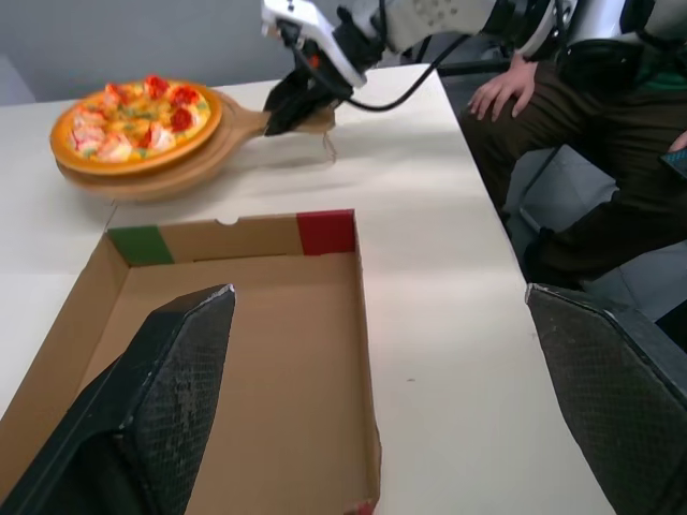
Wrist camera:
**Which is closer: pixel (x=592, y=236), pixel (x=642, y=427)?**
pixel (x=642, y=427)

**which is deeper pixel (x=565, y=124) or pixel (x=440, y=165)**
pixel (x=565, y=124)

**Judging by depth only, is pixel (x=488, y=237) nearer to the viewer than pixel (x=319, y=387)? Reply YES or NO.**
NO

**Tell me the distance from the viewpoint to pixel (x=625, y=334).**
~6.9 cm

